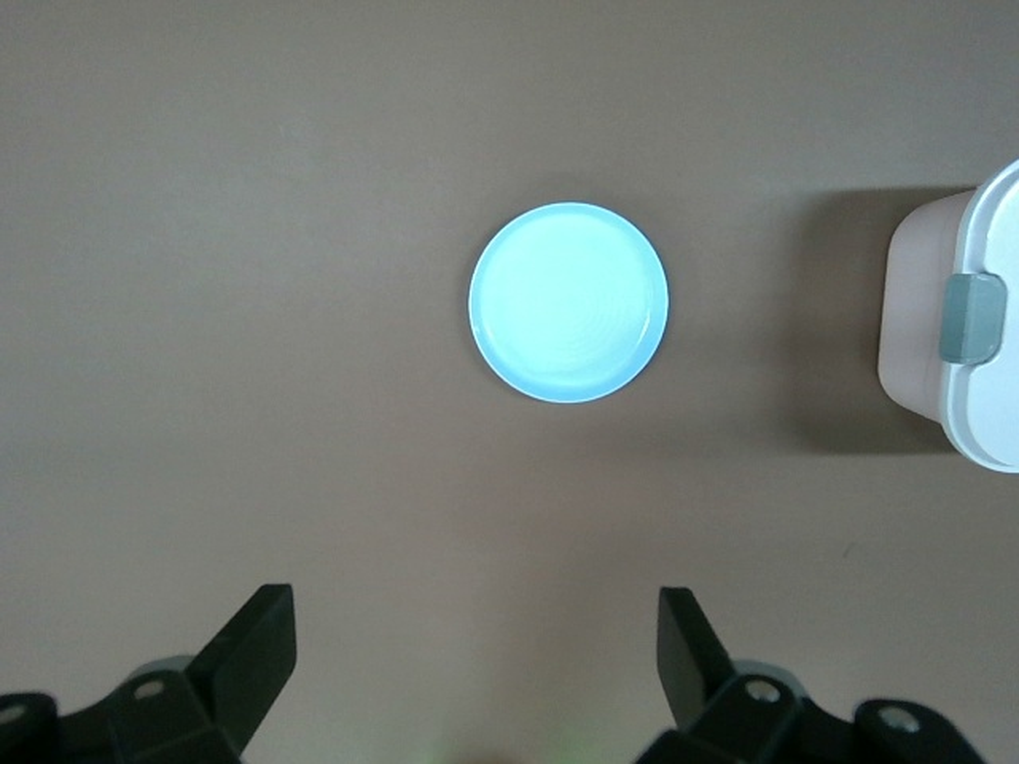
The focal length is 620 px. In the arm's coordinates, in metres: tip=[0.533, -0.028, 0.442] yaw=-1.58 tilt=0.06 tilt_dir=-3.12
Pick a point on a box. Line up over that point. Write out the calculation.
Box: pixel (962, 336)
Going straight down, the gripper lands at: (503, 384)
Error right in the image ≈ 0.337 m
Error up in the image ≈ 0.053 m
Image right, in the arm's axes = (cos(yaw), sin(yaw)) = (cos(-1.58), sin(-1.58)) = (-0.009, -1.000)
Image up, in the arm's axes = (-sin(yaw), cos(yaw)) = (1.000, -0.009)
Move = error right × image right + error up × image up = 0.337 × (-0.009, -1.000) + 0.053 × (1.000, -0.009) = (0.050, -0.337) m
Target = tip + move = (0.533, -0.028) + (0.050, -0.337) = (0.583, -0.365) m
Distance to move = √(0.050² + (-0.337)²) = 0.341 m
Lined up to begin with (within 0.02 m)? 0.341 ≥ 0.02, so no
